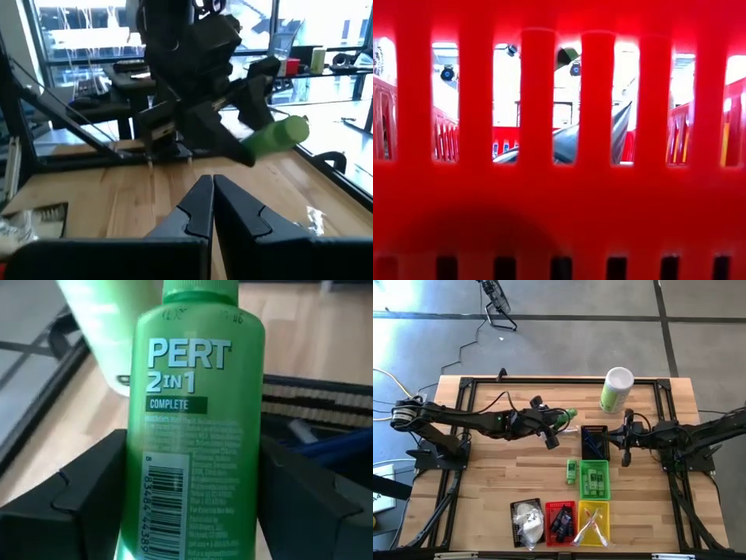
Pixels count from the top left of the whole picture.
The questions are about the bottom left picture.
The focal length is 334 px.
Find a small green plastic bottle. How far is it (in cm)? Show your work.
Position in the image: (192, 402)
Endpoints: (129, 407), (259, 413)
Size in the image = √((259 - 129)² + (413 - 407)²) = 130 px
True size ≈ 3.7 cm
Depth = focal length × true size / size in the image = 334 × 3.7 / 130 = 9.5 cm
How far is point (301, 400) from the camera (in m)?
0.331
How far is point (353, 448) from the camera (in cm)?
29.2
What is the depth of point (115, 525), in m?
0.088
